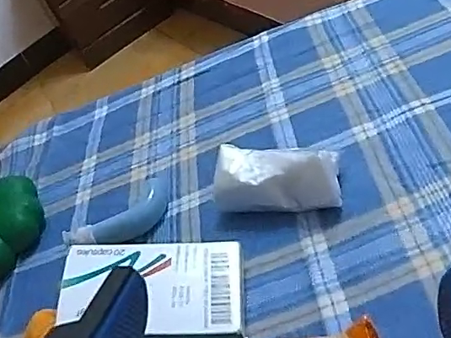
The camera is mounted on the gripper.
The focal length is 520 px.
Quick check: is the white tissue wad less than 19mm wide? no
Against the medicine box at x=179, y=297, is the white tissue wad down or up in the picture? up
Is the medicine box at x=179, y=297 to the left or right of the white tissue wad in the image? left
